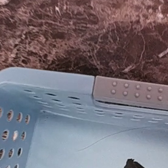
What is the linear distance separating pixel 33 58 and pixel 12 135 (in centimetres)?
9.0

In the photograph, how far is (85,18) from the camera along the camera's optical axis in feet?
0.706

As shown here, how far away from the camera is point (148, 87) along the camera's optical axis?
0.362ft

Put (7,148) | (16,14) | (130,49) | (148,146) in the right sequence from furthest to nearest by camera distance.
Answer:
(16,14), (130,49), (148,146), (7,148)

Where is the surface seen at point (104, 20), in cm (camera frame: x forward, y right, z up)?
(21.3, 2.3, 6.5)

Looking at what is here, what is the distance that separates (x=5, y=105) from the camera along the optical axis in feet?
0.449

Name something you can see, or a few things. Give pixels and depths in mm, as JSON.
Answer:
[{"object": "blue basket", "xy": [37, 83], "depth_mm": 119}]

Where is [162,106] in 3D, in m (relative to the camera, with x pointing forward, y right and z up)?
(0.109, 0.042, -0.012)

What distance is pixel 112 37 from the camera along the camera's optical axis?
0.681 ft

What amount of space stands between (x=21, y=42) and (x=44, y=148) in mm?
114

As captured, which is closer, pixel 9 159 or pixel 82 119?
pixel 9 159

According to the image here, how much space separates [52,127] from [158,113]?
10.3cm

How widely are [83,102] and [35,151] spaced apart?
3.44 inches

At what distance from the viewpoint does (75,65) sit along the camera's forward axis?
8.06 inches

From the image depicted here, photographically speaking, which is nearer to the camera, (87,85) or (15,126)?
(87,85)

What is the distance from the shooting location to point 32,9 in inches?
8.89

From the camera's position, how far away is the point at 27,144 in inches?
7.15

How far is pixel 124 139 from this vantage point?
0.183m
